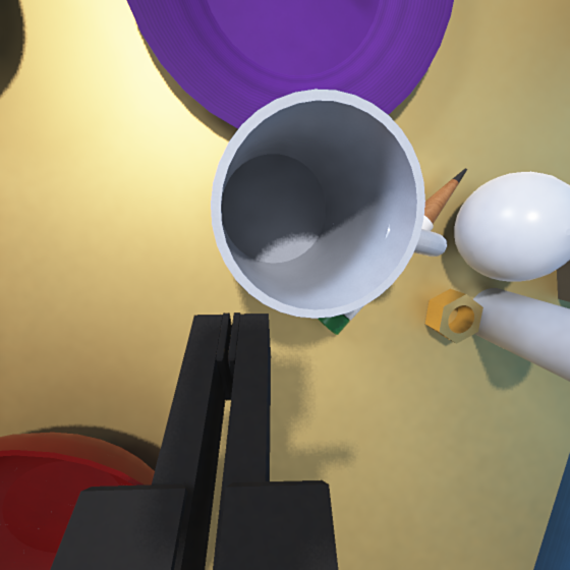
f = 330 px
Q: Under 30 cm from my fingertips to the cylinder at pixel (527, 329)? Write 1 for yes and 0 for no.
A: 1
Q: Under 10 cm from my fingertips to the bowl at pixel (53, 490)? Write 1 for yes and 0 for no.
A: 0
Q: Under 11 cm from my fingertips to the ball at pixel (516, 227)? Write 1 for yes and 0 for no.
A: 0
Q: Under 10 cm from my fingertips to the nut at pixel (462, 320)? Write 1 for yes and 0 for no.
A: 0
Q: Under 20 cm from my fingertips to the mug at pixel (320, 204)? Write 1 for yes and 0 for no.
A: 1
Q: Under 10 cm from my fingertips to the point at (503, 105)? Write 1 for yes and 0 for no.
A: 0
